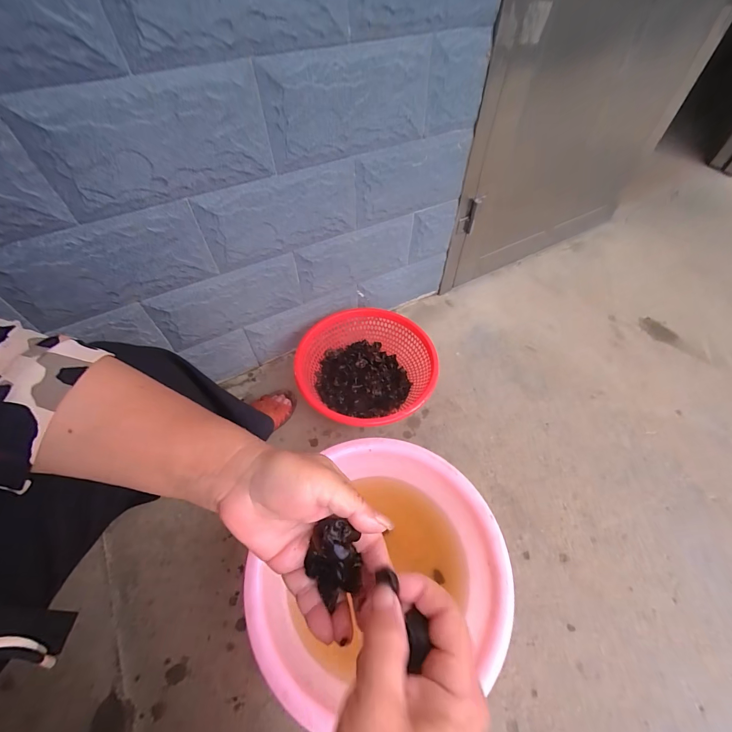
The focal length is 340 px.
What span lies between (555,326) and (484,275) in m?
0.253

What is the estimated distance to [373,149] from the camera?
0.570 meters

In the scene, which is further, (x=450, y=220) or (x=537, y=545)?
(x=450, y=220)

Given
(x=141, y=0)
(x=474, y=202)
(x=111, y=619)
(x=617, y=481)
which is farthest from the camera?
(x=474, y=202)

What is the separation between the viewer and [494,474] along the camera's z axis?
682 mm

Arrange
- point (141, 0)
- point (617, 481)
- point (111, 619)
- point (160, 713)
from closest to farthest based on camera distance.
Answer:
point (141, 0) < point (160, 713) < point (111, 619) < point (617, 481)

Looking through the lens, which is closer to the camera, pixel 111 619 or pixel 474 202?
pixel 111 619

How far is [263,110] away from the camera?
0.460 meters

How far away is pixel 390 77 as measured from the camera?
0.496 metres

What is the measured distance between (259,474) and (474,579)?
439 millimetres

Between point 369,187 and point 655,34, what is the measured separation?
0.693 m

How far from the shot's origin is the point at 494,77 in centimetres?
58.1

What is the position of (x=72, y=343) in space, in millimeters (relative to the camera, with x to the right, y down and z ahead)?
(-213, -16, 244)

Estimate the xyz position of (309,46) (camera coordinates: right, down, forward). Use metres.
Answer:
(-0.077, -0.437, 0.461)

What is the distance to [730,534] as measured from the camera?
2.029 ft

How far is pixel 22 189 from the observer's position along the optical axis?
40.1cm

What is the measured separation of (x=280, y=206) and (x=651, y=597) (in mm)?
895

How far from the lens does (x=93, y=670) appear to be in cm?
50.7

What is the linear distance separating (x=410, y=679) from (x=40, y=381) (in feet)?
0.912

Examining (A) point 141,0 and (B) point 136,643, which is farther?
(B) point 136,643

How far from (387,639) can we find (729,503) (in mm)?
847

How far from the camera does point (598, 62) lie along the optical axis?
2.298 ft

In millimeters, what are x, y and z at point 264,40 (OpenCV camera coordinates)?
(-126, -405, 421)
